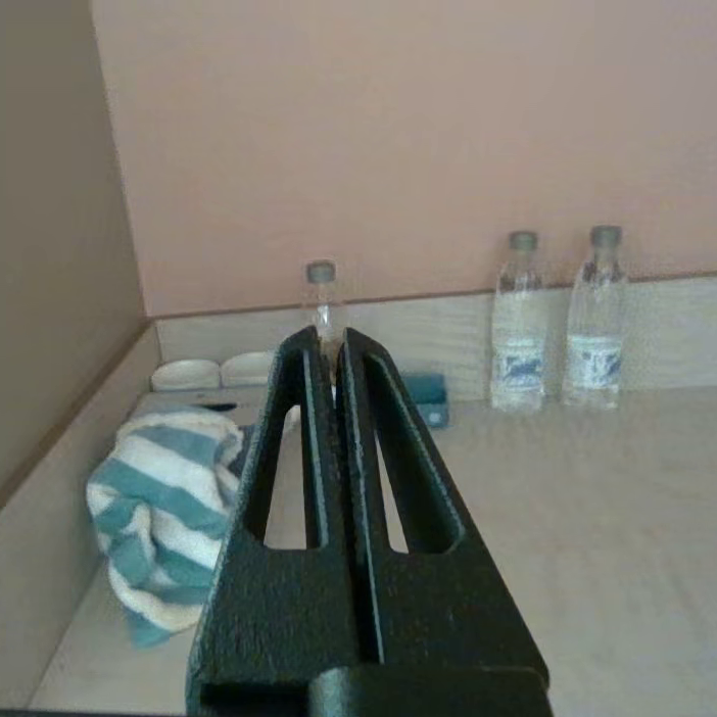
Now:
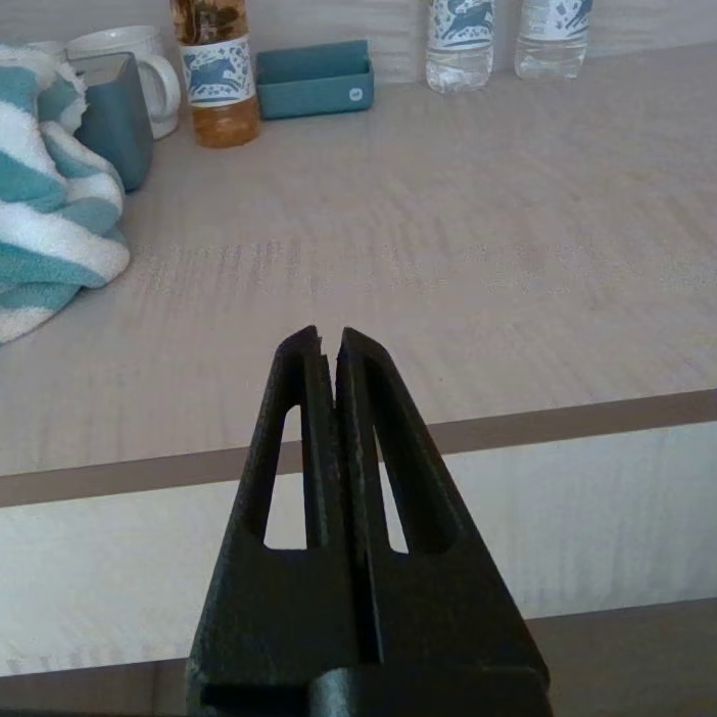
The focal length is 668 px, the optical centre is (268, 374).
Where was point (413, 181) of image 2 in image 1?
[474, 511]
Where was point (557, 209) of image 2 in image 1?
[580, 558]
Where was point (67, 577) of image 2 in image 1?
out of view
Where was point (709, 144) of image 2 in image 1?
[708, 501]
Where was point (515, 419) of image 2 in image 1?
out of view
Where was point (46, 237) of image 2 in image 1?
[213, 556]
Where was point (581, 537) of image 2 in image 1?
out of view
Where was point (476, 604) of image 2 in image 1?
on the gripper
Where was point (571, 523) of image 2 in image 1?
out of view
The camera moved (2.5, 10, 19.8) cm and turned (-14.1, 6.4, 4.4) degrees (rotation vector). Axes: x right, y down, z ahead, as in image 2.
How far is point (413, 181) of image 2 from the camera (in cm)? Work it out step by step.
Same point in image 1: (474, 511)
Lens distortion: small
With the camera's turn undone = (474, 511) rotated by (14.1, -6.4, -4.4) degrees = (395, 331)
Disparity in y = 331 - 181 = 150 px
Pixels from centre = 331 - 374 = -43 px
Depth = (focal length * move down - pixels from centre * move ahead) / disparity = (668 * 10 - (-43) * 19.8) / 150 = (6680 - (-851.4)) / 150 = 7531.4 / 150 = 50.2 cm
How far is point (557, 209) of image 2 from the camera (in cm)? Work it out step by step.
Same point in image 1: (580, 558)
Lens distortion: small
With the camera's turn undone = (580, 558) rotated by (14.1, -6.4, -4.4) degrees = (491, 365)
Disparity in y = 365 - 209 = 156 px
Pixels from centre = 365 - 374 = -9 px
Depth = (focal length * move down - pixels from centre * move ahead) / disparity = (668 * 10 - (-9) * 19.8) / 156 = (6680 - (-178.2)) / 156 = 6858.2 / 156 = 44.0 cm
